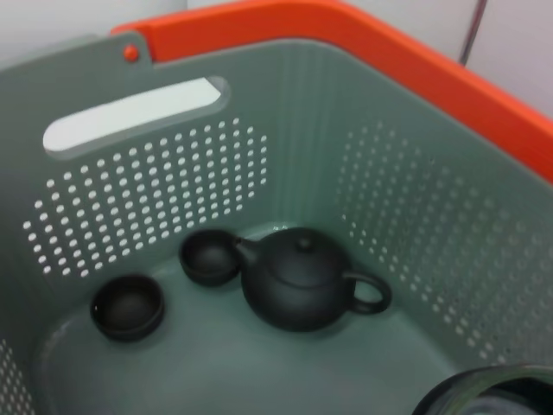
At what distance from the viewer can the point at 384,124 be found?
336mm

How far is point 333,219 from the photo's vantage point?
16.52 inches

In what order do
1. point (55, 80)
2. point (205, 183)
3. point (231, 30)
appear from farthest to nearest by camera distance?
point (205, 183)
point (231, 30)
point (55, 80)

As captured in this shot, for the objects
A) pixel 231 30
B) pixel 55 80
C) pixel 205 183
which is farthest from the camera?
pixel 205 183

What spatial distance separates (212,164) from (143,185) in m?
0.050

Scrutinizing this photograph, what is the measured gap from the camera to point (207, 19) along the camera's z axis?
11.91 inches

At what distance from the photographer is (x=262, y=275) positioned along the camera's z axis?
36.1 centimetres

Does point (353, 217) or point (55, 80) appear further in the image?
point (353, 217)

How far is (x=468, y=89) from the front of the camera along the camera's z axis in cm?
28.2

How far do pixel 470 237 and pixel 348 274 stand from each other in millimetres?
87

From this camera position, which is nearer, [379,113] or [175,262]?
[379,113]

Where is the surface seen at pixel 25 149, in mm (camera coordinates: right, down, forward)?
(-135, -33, 279)

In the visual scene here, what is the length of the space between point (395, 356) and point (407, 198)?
0.112m

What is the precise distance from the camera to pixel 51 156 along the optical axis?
0.961 ft

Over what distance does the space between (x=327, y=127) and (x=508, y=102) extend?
138 mm

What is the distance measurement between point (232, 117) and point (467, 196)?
0.515ft

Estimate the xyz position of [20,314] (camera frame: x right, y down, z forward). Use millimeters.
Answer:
(-161, 64, 325)

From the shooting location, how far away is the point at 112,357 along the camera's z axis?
35.6 centimetres

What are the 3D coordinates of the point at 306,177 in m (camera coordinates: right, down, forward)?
(0.020, -0.026, 0.414)

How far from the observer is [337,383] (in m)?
0.350

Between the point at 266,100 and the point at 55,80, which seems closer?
the point at 55,80

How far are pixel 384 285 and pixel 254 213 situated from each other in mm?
119

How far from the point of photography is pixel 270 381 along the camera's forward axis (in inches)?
13.75
